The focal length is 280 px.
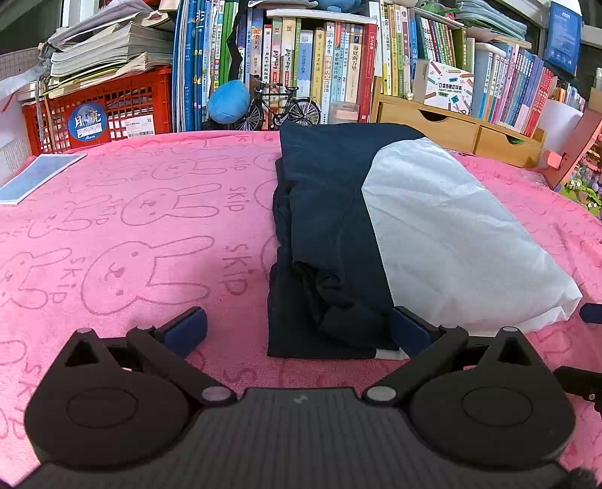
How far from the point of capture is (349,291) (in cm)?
13.9

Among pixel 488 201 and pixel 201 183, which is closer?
pixel 488 201

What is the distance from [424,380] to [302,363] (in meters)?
0.081

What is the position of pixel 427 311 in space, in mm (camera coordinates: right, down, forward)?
(69, 35, 138)

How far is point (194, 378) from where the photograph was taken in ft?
0.215

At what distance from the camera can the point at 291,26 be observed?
1.263 ft

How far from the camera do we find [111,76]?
0.941ft

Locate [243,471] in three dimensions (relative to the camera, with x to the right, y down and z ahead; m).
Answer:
(-0.010, 0.040, 0.037)

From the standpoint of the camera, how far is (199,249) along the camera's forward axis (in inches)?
7.94

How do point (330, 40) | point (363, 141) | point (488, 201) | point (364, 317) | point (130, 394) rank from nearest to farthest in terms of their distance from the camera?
point (130, 394) < point (364, 317) < point (488, 201) < point (363, 141) < point (330, 40)

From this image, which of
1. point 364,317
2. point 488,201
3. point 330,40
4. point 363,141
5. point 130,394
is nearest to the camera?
point 130,394

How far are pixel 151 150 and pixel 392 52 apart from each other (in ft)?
1.603

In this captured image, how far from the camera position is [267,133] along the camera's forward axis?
1.441 ft

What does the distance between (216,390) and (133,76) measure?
494 millimetres

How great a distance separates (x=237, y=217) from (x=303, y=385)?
15.9 centimetres

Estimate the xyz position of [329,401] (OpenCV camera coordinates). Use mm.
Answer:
(7, 36, 58)

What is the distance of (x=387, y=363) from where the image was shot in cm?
13.5

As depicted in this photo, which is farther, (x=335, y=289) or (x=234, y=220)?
(x=234, y=220)

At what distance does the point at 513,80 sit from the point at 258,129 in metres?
0.611

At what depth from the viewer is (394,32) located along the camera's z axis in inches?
16.52

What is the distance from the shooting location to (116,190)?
0.273 metres

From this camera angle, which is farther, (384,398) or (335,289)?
(335,289)
